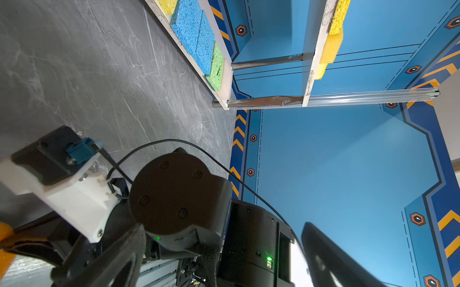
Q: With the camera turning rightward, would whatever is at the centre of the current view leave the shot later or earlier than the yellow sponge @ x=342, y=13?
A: Earlier.
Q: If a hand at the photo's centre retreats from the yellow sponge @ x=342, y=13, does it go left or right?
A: Left.
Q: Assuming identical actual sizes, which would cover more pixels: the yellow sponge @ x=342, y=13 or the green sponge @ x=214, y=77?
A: The yellow sponge.
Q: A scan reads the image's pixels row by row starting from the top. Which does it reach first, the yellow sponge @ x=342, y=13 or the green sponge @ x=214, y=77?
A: The yellow sponge.
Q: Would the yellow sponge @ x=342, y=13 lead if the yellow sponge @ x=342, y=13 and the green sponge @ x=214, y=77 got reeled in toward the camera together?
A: Yes.
